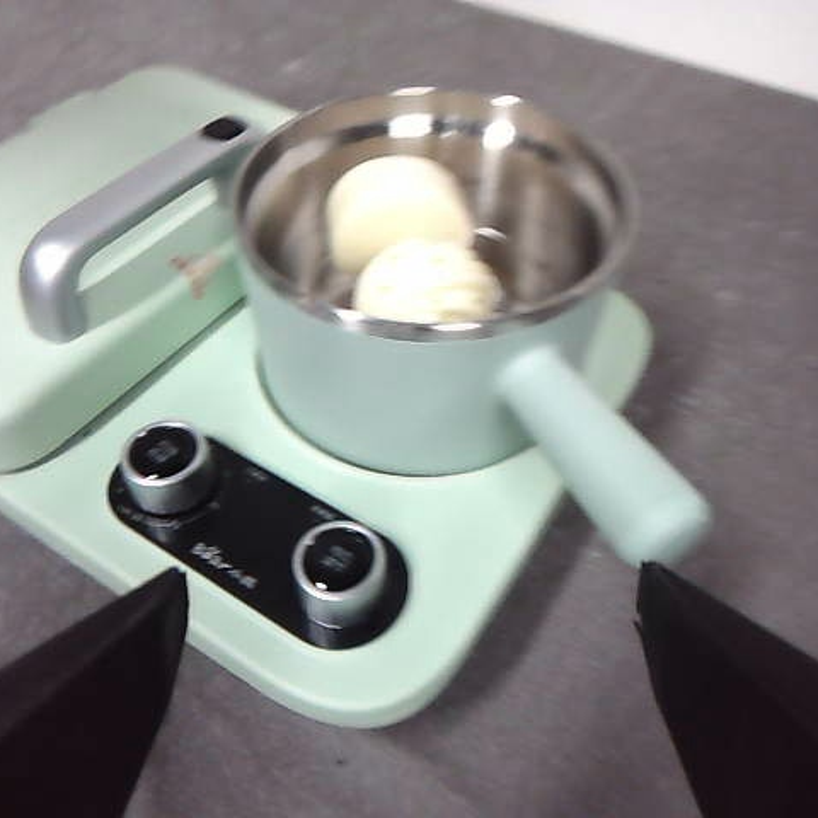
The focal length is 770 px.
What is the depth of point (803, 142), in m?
0.60
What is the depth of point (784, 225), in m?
0.53
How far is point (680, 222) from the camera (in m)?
0.54
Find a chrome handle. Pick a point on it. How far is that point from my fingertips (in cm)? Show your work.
Where the fingertips would meet: pixel (416, 590), depth ~ 12.3 cm
Chrome handle: pixel (109, 230), depth ~ 31.3 cm
Ahead = object depth - fingertip depth = 31.3 - 12.3 = 19.0 cm
Right of the fingertips ~ -12.3 cm
Down from the fingertips ~ -10.1 cm
Total distance = sqrt(ahead**2 + right**2 + down**2) = sqrt(19.0**2 + (-12.3)**2 + (-10.1)**2) = 24.8 cm
